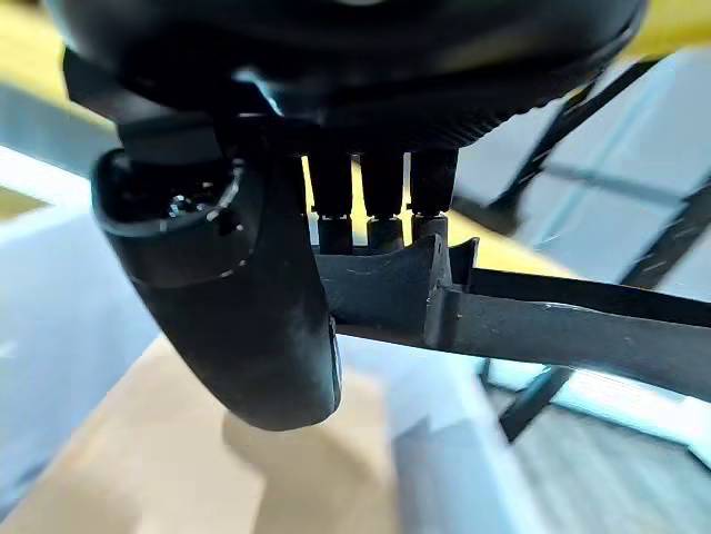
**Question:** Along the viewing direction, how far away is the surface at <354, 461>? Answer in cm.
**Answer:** 27.4

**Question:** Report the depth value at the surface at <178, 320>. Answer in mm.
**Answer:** 61

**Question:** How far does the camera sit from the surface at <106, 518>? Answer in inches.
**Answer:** 7.4

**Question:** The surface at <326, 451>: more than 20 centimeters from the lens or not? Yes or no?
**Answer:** Yes

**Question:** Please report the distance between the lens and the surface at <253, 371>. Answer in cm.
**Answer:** 7.1

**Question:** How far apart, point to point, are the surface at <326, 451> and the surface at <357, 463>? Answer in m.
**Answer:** 0.027

